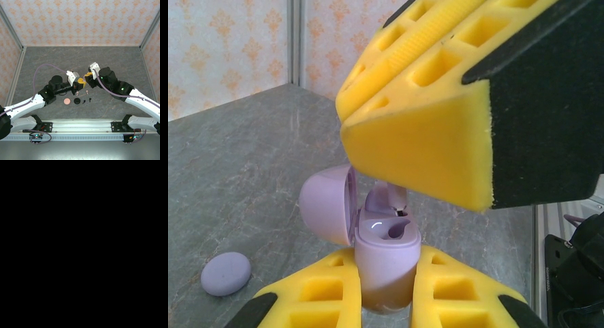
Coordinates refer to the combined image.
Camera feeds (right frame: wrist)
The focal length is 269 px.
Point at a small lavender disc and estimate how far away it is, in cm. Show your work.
Location: (226, 274)
Opposite edges: (219, 255), (232, 293)
Size in pixels = √((232 - 219)² + (293 - 255)²) = 40 px
Actual size ≈ 4.7 cm
Depth = focal length · actual size / size in pixels = 269 · 4.7 / 40 = 31.6 cm
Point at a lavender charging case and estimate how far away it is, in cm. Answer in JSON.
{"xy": [386, 256], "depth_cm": 7.2}
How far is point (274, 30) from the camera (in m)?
0.702
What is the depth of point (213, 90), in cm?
61.3
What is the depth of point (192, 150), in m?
0.471
